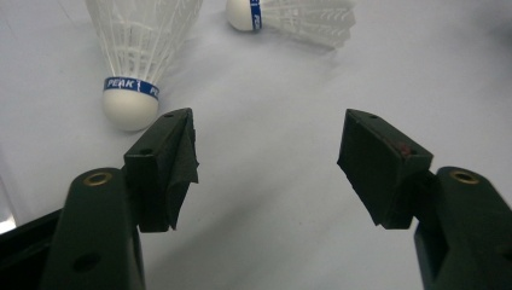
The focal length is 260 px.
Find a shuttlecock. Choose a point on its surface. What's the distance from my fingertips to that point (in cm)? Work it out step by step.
Where the fingertips would meet: pixel (267, 133), depth ~ 10.8 cm
Shuttlecock: pixel (319, 21), depth ~ 16.3 cm
Ahead = object depth - fingertip depth = 16.3 - 10.8 = 5.5 cm
Right of the fingertips ~ 3.5 cm
Down from the fingertips ~ -7.3 cm
Straight-line distance = sqrt(ahead**2 + right**2 + down**2) = sqrt(5.5**2 + 3.5**2 + (-7.3)**2) = 9.8 cm
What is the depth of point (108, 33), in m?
0.123
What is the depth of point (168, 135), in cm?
8.4
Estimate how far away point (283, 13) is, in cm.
16.7
